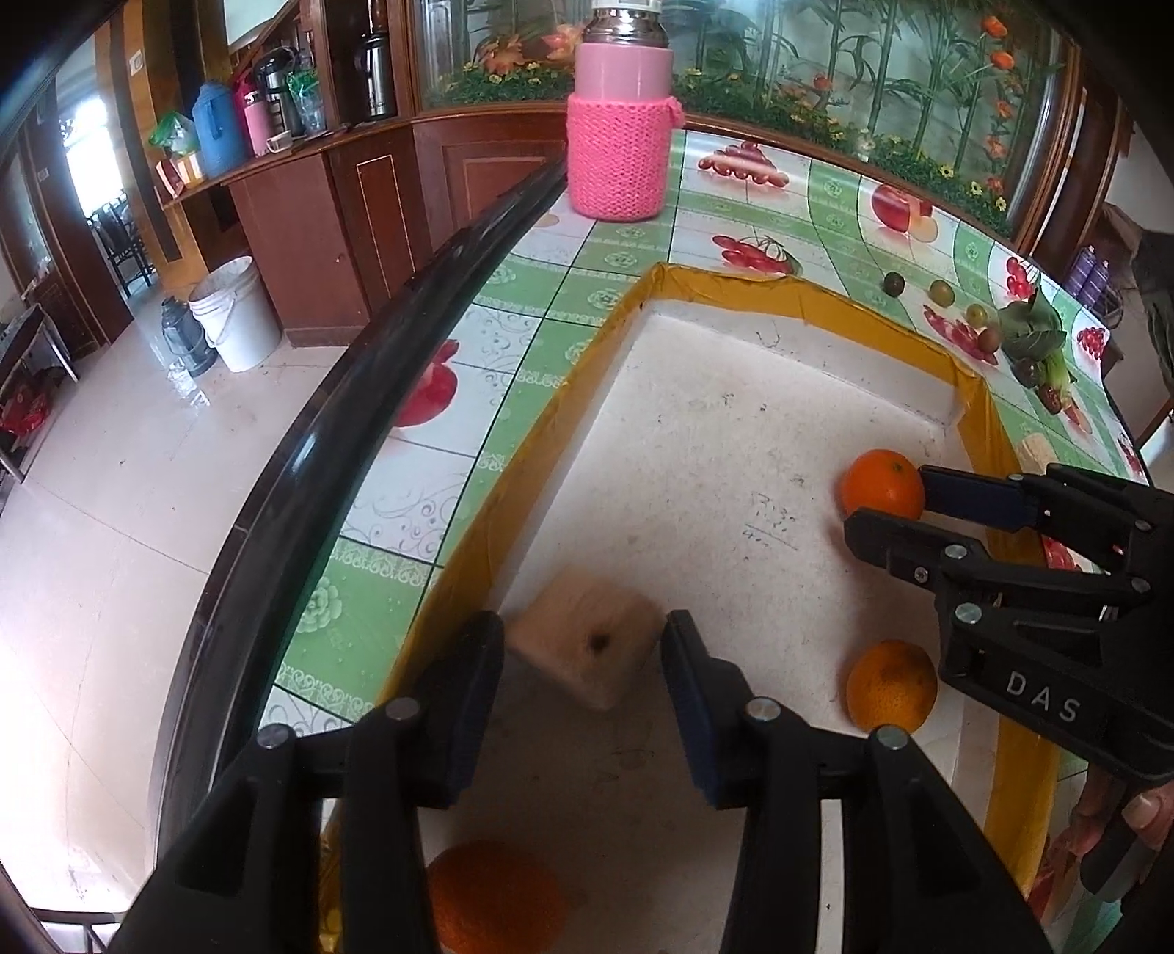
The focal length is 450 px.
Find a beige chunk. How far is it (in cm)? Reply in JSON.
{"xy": [588, 630], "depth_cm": 11.9}
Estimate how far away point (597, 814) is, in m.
0.105
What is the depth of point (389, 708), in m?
0.073
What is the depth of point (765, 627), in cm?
13.6
